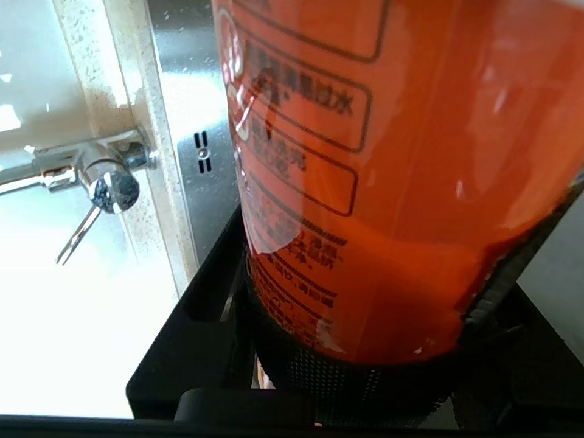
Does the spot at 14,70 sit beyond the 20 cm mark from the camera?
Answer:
yes
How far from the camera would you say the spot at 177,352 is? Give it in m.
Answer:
roughly 0.074 m
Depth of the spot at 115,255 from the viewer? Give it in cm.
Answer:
roughly 57.2 cm
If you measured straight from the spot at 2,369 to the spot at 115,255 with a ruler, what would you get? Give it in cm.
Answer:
roughly 21.9 cm
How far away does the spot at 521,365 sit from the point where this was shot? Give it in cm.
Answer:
roughly 7.1 cm
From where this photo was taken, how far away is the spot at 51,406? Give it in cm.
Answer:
roughly 63.9 cm
